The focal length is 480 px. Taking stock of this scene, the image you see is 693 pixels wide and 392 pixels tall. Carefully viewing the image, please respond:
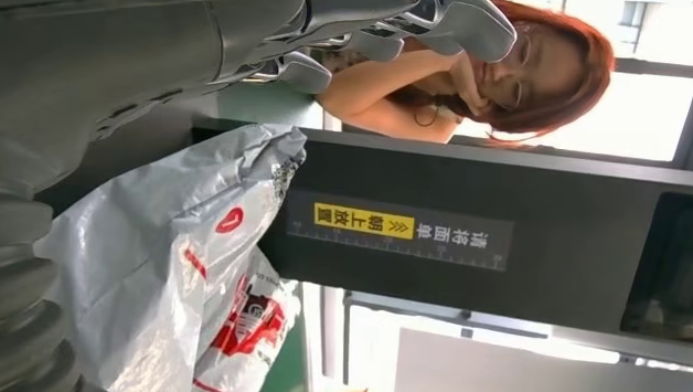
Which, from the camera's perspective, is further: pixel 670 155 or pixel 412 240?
pixel 670 155

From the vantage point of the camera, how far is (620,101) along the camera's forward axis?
1.68m

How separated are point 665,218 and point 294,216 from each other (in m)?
0.26

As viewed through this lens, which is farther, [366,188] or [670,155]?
[670,155]

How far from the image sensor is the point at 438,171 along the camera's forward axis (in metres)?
0.33

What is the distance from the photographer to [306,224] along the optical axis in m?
0.37

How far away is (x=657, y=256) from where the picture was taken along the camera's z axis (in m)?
0.30

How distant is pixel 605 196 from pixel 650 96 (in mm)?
1671

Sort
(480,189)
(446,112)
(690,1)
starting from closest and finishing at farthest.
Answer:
(480,189) < (446,112) < (690,1)

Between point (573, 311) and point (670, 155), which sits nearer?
point (573, 311)

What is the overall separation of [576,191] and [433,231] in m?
0.10

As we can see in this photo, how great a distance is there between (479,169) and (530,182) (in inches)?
1.37

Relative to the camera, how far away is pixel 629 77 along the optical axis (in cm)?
164.3

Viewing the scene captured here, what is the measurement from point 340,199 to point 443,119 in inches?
15.76

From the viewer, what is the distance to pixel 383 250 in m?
0.36

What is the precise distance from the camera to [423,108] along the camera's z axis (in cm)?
70.3

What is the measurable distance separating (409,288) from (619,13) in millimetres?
1693

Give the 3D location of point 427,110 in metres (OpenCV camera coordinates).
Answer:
(0.122, -0.127, 0.705)

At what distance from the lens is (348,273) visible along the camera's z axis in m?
0.37

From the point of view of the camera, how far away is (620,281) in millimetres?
312

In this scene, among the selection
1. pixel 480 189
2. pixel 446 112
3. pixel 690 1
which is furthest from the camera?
pixel 690 1

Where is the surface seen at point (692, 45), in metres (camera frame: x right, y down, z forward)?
(1.193, -0.519, 1.534)

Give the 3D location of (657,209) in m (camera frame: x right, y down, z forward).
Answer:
(0.201, 0.009, 0.291)
